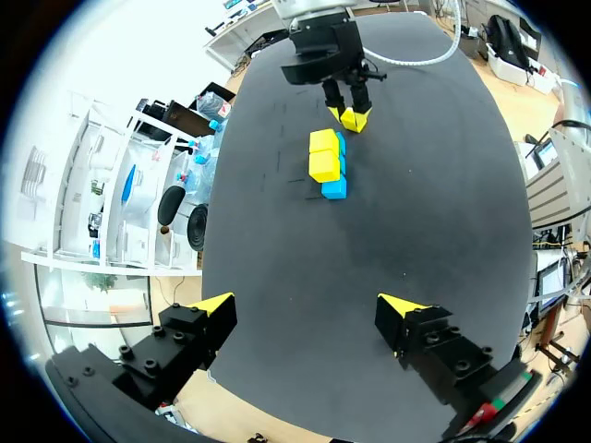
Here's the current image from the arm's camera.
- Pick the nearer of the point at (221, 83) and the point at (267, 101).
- the point at (267, 101)
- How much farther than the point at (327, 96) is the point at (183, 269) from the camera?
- about 43.0 inches
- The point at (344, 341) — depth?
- about 10.3 inches
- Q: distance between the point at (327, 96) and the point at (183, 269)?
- about 63.4 inches
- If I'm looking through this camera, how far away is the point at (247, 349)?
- about 13.4 inches
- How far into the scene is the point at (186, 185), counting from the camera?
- about 48.0 inches
